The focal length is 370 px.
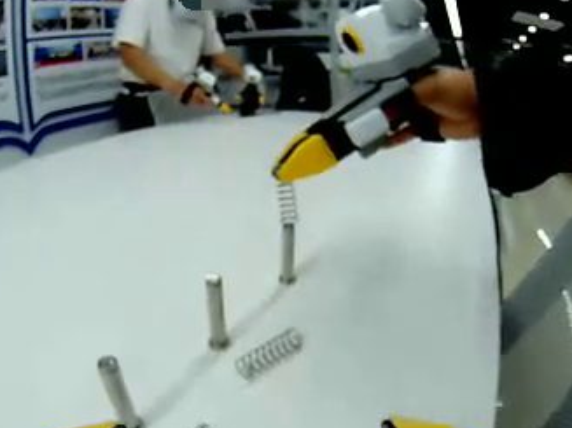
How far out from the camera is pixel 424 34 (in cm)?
26.7

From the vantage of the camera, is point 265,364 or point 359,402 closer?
point 359,402

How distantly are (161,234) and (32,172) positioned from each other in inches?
24.36

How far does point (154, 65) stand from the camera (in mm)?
1315

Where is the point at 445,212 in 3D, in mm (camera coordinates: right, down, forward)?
(252, -7, 549)

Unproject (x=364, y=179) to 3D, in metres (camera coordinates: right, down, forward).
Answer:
(0.150, -0.068, 0.693)

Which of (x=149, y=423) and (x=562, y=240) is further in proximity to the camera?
(x=562, y=240)

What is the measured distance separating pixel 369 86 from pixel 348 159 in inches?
20.51

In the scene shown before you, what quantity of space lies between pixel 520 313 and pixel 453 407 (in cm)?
15.1

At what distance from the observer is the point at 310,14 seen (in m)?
2.66

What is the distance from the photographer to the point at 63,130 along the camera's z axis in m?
2.14

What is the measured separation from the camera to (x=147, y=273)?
0.35 m

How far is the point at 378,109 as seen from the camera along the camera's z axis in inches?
10.72

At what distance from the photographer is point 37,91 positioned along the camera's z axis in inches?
74.13

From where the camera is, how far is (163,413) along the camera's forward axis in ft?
0.65

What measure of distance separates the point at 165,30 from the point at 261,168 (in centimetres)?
99.5

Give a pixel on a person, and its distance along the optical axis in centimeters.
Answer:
[170, 35], 136.3 centimeters

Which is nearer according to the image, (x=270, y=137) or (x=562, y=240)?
(x=562, y=240)
